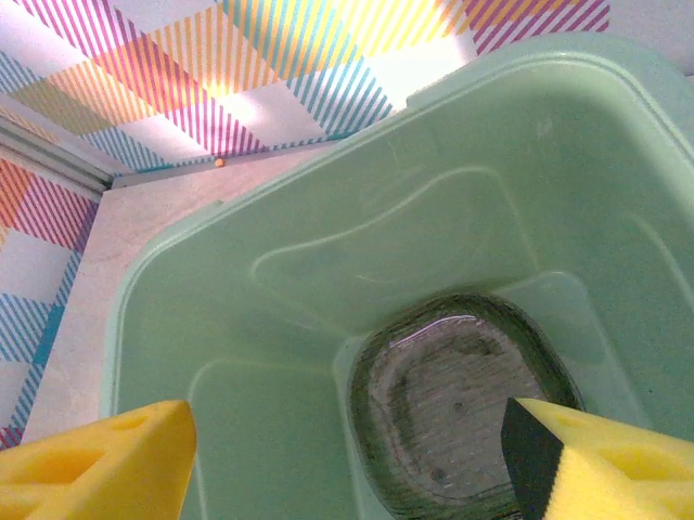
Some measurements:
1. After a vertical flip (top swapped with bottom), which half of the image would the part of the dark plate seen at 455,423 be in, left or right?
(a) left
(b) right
b
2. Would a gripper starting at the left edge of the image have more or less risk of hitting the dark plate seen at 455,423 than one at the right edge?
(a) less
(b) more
a
